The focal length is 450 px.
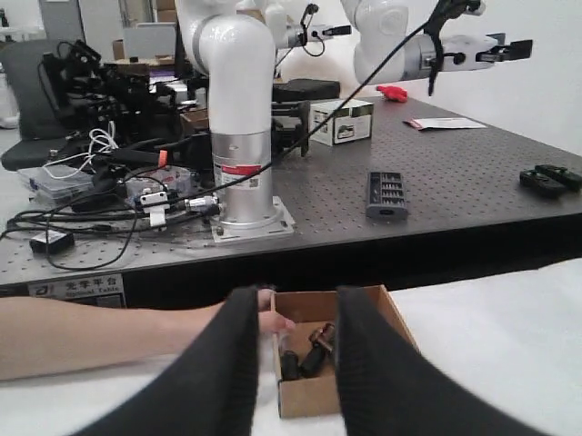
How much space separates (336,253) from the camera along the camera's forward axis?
0.67 m

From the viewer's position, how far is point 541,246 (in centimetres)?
75.1

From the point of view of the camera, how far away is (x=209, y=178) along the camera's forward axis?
783 millimetres

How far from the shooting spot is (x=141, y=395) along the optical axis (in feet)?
0.23

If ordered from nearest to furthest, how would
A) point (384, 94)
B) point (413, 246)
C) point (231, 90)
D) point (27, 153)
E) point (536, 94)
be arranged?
1. point (231, 90)
2. point (413, 246)
3. point (536, 94)
4. point (384, 94)
5. point (27, 153)

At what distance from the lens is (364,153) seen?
1.03 metres

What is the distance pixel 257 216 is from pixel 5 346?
35.3cm

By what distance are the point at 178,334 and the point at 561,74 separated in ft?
3.28

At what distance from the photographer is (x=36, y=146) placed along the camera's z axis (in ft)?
7.19

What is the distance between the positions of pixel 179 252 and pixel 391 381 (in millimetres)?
589

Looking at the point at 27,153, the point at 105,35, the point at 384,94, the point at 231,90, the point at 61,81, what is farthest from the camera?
the point at 105,35

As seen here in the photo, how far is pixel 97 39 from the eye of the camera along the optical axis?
3.92 meters

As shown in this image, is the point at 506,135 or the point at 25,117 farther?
the point at 25,117

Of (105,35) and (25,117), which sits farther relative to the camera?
(105,35)

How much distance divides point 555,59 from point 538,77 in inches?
2.38

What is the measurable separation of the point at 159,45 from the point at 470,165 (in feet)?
6.41

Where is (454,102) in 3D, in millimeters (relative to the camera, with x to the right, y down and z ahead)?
(500, -298, 1390)

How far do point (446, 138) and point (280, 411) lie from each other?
35.11 inches

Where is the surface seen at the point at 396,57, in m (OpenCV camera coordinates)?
(0.162, -0.220, 0.702)

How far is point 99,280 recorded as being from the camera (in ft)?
1.97

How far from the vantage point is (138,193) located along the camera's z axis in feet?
2.27

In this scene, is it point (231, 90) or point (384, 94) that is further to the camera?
point (384, 94)

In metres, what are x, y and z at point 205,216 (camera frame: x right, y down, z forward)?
(-0.139, 0.029, 0.723)
